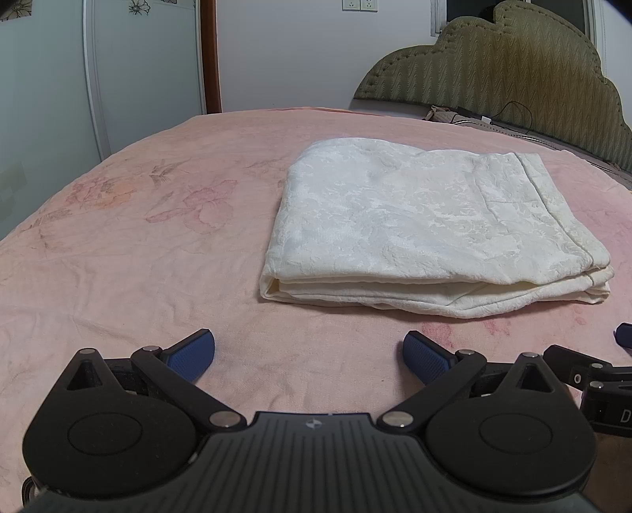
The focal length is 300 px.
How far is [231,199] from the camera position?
0.323 meters

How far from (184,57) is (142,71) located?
13.15 inches

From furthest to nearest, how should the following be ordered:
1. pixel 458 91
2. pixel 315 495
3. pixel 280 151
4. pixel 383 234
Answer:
1. pixel 458 91
2. pixel 280 151
3. pixel 383 234
4. pixel 315 495

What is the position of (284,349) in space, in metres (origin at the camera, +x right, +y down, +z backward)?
(-0.016, 0.051, -0.172)

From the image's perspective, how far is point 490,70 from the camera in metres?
1.015

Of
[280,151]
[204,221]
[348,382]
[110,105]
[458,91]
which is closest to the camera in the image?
[348,382]

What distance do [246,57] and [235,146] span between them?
4.010 ft

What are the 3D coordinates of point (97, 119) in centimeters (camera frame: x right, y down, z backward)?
(-71.6, -48.7, -70.1)

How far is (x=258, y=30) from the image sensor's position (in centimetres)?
116.1

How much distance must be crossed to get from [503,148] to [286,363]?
68.9cm

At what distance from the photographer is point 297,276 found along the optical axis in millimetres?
193

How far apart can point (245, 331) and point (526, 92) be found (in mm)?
1704

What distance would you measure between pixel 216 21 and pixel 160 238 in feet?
5.274

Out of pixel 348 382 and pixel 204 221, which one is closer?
pixel 348 382

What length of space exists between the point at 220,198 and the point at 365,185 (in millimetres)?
168

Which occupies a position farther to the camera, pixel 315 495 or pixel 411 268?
pixel 411 268

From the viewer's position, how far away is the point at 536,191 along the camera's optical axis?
9.54 inches

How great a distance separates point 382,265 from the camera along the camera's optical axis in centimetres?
18.1

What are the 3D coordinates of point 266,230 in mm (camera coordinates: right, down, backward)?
(-42, -32, -269)

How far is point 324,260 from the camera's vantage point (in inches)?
7.56

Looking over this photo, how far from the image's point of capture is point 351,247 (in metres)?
0.200

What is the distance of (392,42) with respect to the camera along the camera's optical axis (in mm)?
1097
